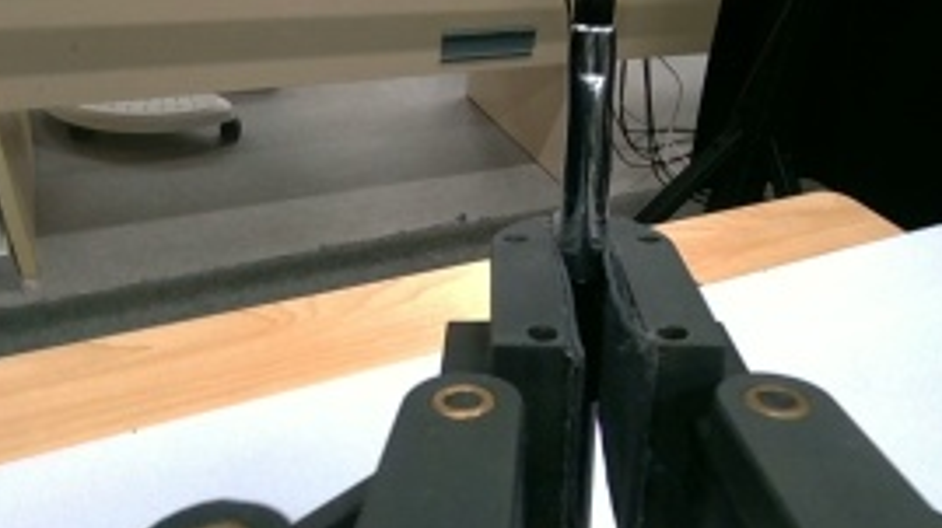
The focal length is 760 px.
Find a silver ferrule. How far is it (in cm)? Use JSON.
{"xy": [593, 36], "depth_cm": 9.4}
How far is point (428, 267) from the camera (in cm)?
151.7
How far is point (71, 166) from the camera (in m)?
1.689
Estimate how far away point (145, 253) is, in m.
1.455
